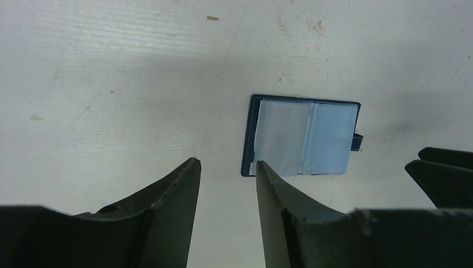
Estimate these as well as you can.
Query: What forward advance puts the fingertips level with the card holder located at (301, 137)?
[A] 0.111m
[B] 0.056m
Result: [A]
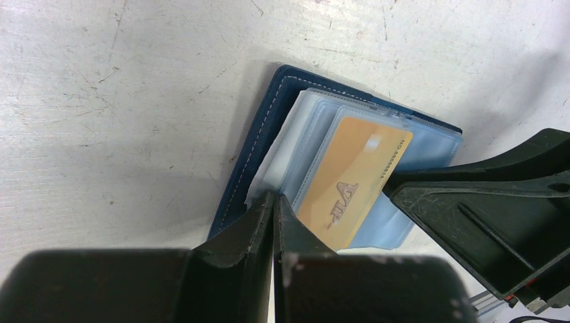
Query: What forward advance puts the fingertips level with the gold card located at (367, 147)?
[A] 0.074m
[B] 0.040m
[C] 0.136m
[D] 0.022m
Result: [D]
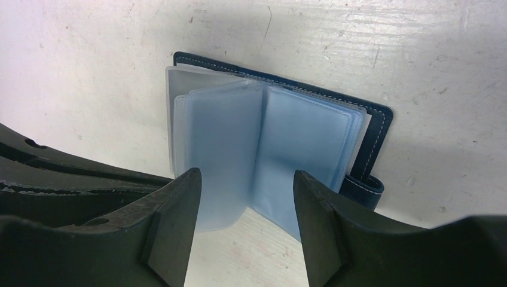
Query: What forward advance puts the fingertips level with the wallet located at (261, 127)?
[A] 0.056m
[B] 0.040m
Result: [B]
